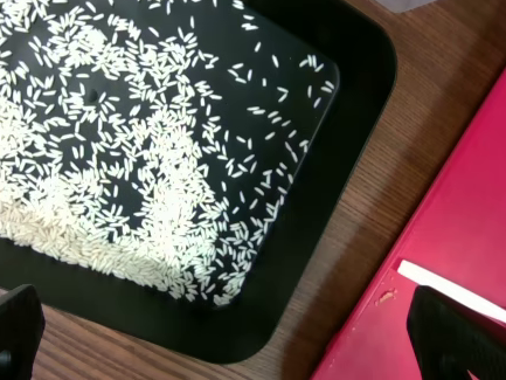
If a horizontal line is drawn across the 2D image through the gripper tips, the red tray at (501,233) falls above it.
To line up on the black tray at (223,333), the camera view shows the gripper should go down.
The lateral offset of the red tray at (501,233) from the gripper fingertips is 19.0 centimetres to the right.
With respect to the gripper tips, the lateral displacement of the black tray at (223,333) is 0.2 centimetres to the left.
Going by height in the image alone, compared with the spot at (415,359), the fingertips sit higher.
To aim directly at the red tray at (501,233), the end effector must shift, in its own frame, down.
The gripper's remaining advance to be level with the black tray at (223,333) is 7.6 centimetres.
